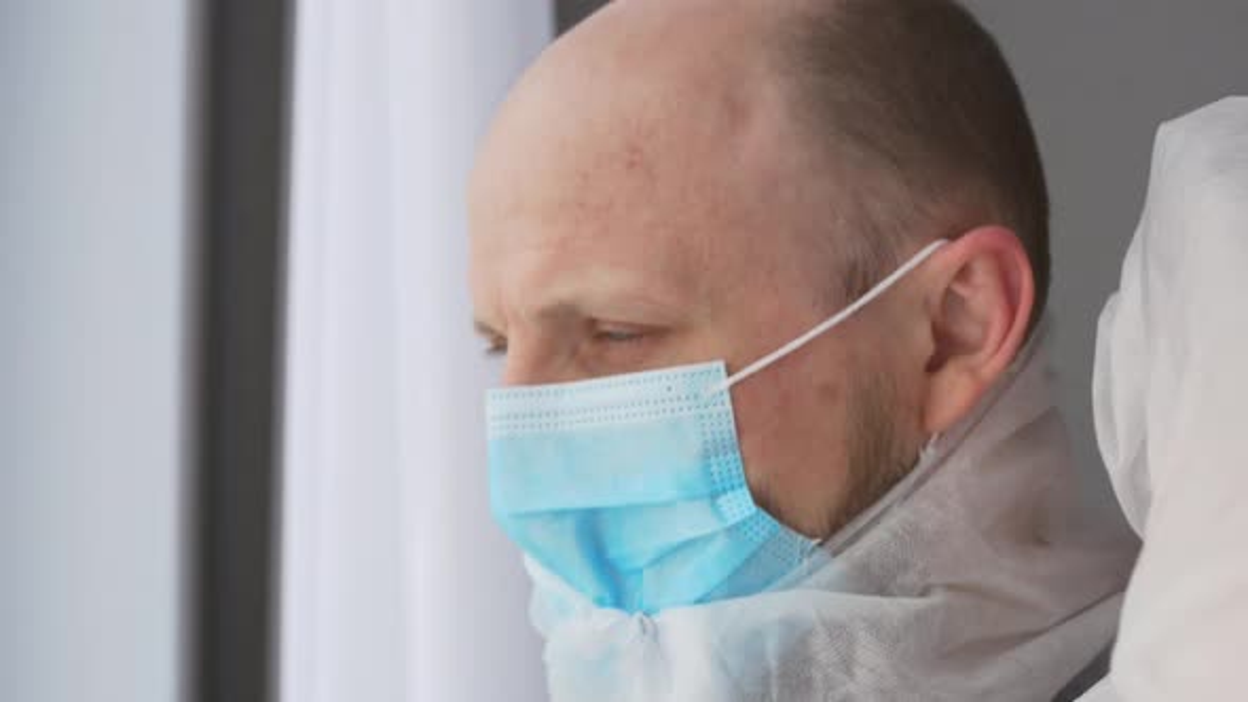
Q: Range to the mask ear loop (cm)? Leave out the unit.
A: 68.2
